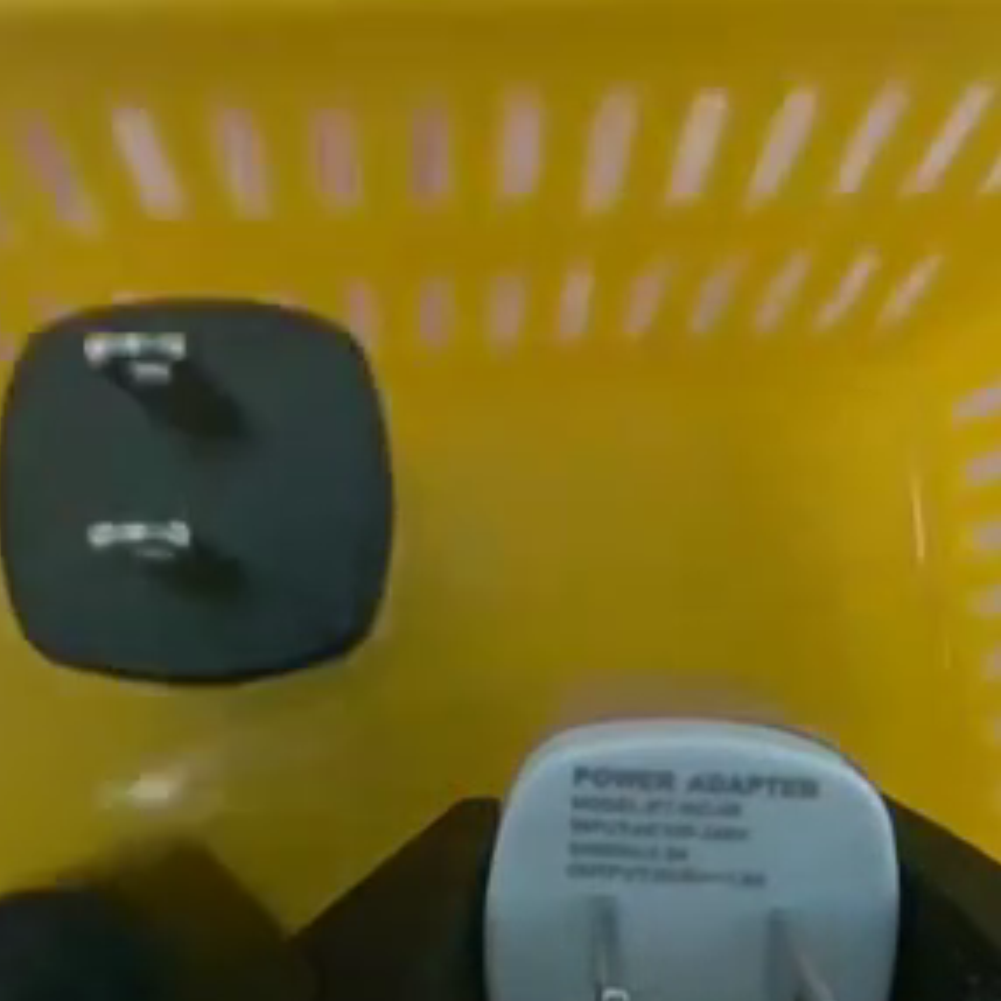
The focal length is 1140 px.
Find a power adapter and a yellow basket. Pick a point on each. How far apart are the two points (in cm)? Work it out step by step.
Power adapter: pixel (687, 908), depth ≈ 8.0 cm
Yellow basket: pixel (904, 316), depth ≈ 12.0 cm
Gap in the image plane ≈ 6.0 cm
Depth gap = 12.0 - 8.0 = 4.0 cm
Distance = √(gap in the image plane² + depth gap²) = √(6.0² + 4.0²) = 7.2 cm
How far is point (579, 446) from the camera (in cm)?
13.1
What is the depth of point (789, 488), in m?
0.133
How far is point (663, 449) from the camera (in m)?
0.132
